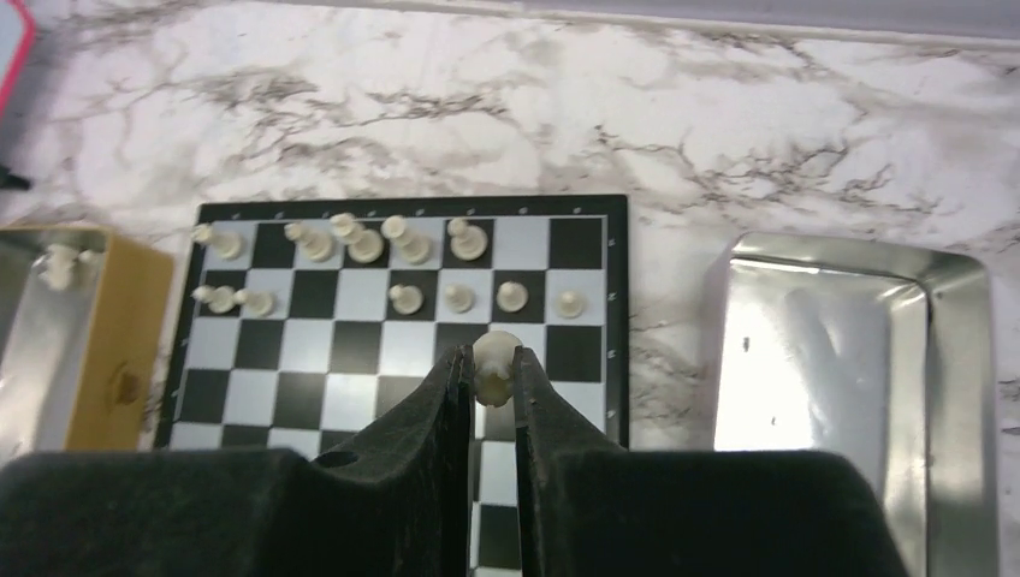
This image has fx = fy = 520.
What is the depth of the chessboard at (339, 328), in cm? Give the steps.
Actual size ≈ 27.8 cm
Endpoints: (177, 331), (627, 324)
Size in pixels = √((627 − 177)² + (331 − 324)²) = 450 px
Depth = focal length × actual size ÷ size in pixels = 520 × 27.8 ÷ 450 = 32.1 cm
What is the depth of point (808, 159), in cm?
30.9
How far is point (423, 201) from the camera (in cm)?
32.3
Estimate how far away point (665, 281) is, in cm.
30.5
